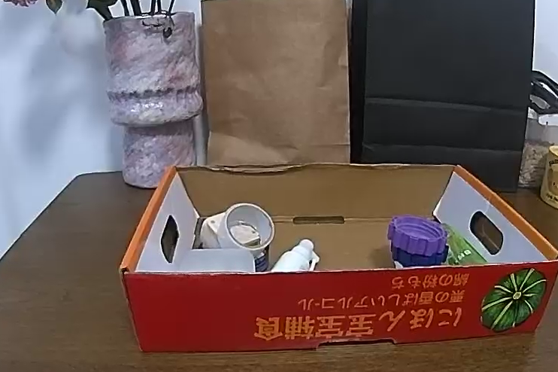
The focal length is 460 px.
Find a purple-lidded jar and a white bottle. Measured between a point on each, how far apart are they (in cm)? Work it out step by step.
Purple-lidded jar: pixel (416, 239), depth ~ 37.8 cm
White bottle: pixel (299, 248), depth ~ 41.9 cm
Offset across the image ~ 9.7 cm
Depth offset = 41.9 - 37.8 = 4.1 cm
Straight-line distance = sqrt(offset across the image**2 + depth offset**2) = sqrt(9.7**2 + 4.1**2) = 10.5 cm
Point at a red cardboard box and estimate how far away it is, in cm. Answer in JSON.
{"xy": [353, 300], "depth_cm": 30.9}
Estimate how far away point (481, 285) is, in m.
0.309
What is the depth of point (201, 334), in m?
0.320
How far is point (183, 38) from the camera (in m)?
0.547
